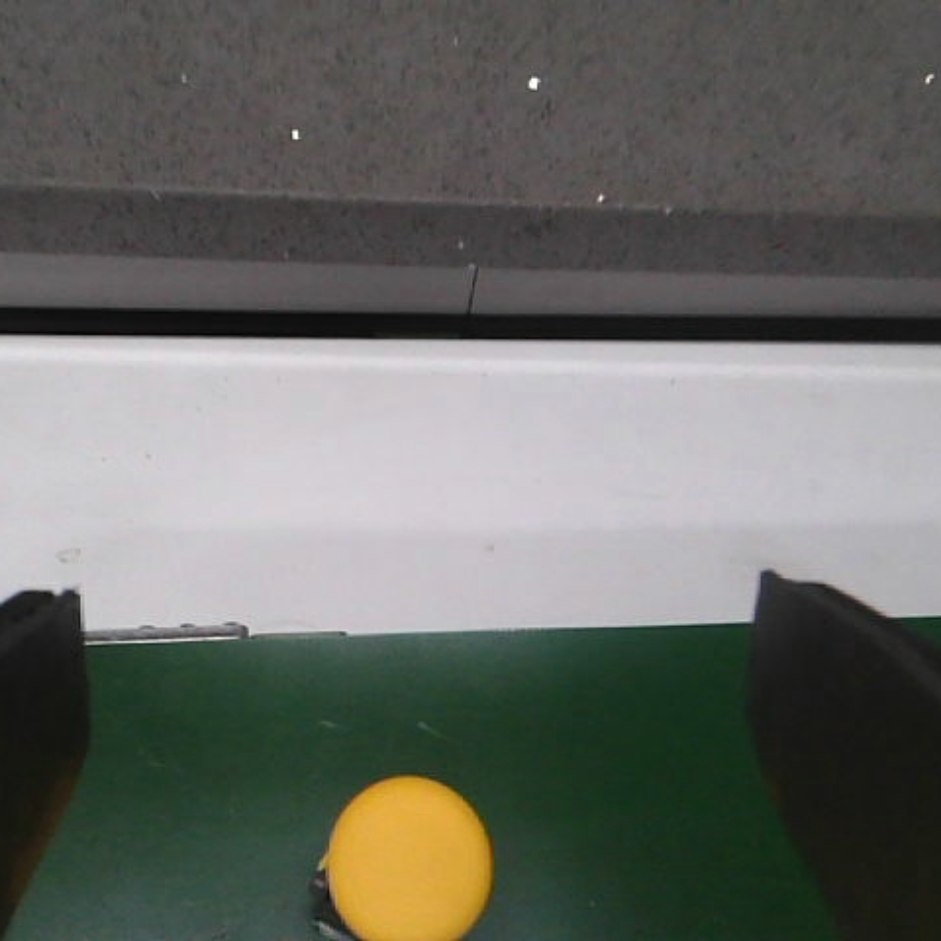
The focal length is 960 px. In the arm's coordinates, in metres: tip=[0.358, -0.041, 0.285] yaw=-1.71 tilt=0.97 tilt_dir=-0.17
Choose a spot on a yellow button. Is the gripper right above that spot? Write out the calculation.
Yellow button: at (408, 863)
Going straight down, the gripper lands at: (369, 866)
Error right in the picture ≈ 0.007 m
Error up in the picture ≈ 0.001 m
Picture right, in the arm's axes = (cos(yaw), sin(yaw)) = (cos(-1.71), sin(-1.71)) = (-0.139, -0.990)
Picture up, in the arm's axes = (-sin(yaw), cos(yaw)) = (0.990, -0.139)
Move = error right · picture right + error up · picture up = 0.007 · (-0.139, -0.990) + 0.001 · (0.990, -0.139) = (0.000, -0.007) m
New position = tip + move = (0.358, -0.041) + (0.000, -0.007) = (0.358, -0.048) m
Length of the move = √(0.000² + (-0.007)²) = 0.007 m
Lined up (within 0.02 m)? 0.007 < 0.02, so yes
